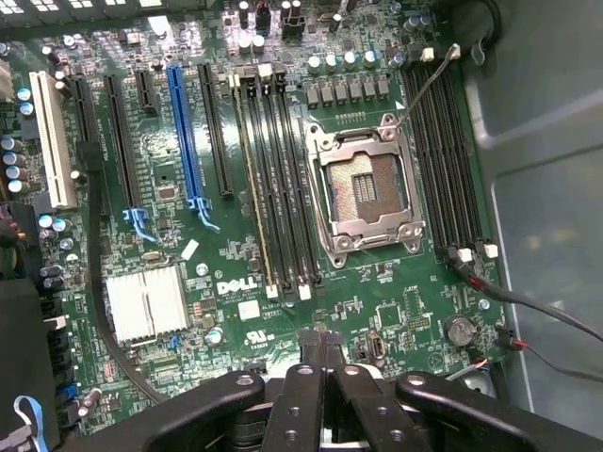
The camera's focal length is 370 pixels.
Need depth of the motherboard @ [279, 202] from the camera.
roughly 256 mm

